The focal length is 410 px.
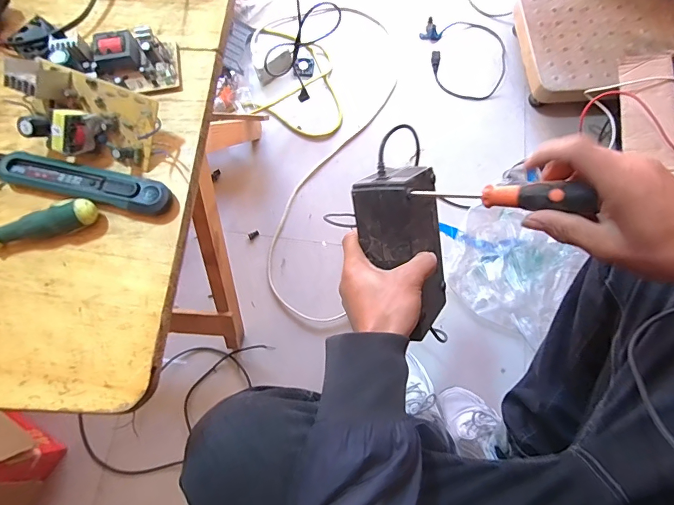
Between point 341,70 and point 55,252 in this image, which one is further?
point 341,70

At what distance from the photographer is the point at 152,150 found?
363 mm

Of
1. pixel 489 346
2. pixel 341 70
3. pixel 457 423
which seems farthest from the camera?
pixel 341 70

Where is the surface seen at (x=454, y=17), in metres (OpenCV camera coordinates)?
(0.319, -0.635, 1.041)

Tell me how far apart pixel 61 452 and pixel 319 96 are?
0.918 meters

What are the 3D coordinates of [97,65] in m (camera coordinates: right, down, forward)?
(-0.218, -0.172, 0.383)

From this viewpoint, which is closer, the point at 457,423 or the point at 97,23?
the point at 97,23

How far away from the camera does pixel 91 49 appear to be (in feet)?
1.254

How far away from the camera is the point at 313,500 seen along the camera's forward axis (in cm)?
31.5

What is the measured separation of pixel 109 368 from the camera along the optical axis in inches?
12.86

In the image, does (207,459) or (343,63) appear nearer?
(207,459)

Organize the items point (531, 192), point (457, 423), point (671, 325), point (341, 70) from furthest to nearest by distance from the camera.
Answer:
1. point (341, 70)
2. point (457, 423)
3. point (671, 325)
4. point (531, 192)

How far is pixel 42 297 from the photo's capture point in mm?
344

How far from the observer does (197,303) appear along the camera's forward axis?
90.8 cm

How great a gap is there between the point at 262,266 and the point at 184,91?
1.800ft

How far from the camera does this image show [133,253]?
351 mm

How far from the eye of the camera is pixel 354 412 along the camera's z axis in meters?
0.335

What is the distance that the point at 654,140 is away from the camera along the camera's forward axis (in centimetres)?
71.7

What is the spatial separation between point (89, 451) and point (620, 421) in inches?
34.82

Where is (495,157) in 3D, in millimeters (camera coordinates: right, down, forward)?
(385, -230, 940)

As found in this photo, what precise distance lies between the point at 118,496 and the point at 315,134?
2.758 feet

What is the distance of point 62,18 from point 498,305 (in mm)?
814

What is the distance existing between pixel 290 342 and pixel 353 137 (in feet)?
1.636
